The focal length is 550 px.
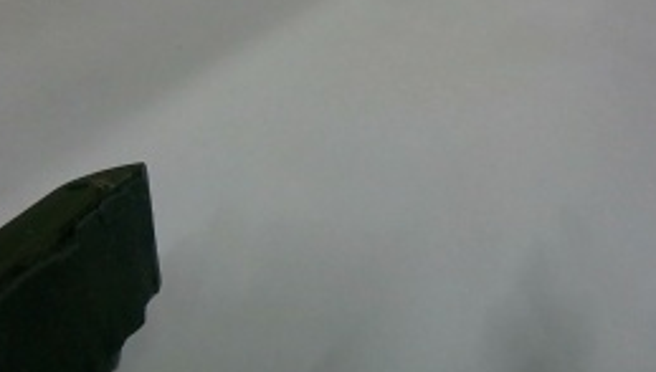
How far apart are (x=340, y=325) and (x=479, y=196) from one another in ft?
0.201

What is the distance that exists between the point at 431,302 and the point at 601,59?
136 mm

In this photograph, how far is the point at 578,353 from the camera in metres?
0.138

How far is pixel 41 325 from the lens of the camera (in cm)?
7.0

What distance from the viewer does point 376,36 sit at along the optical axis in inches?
8.60

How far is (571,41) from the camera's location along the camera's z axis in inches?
8.69

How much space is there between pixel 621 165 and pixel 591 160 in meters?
0.011

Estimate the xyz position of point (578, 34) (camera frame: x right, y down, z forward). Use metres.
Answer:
(0.107, -0.065, 0.224)

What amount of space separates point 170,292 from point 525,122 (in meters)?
0.129

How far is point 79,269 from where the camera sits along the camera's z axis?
0.250 ft

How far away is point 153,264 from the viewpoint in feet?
0.313

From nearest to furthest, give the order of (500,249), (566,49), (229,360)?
1. (229,360)
2. (500,249)
3. (566,49)

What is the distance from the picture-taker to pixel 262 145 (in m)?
0.180

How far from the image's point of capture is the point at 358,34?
0.219 m

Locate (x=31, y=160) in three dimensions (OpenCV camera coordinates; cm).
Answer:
(-8.9, -0.8, 17.4)

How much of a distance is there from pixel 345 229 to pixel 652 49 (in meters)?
0.161

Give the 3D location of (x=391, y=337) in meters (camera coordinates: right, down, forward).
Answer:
(0.016, 0.039, 0.141)

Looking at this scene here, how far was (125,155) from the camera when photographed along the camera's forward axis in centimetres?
17.6

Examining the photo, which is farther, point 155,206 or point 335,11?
point 335,11

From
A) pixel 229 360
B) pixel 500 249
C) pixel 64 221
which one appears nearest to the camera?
pixel 64 221

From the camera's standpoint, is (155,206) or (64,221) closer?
(64,221)

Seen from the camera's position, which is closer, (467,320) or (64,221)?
(64,221)
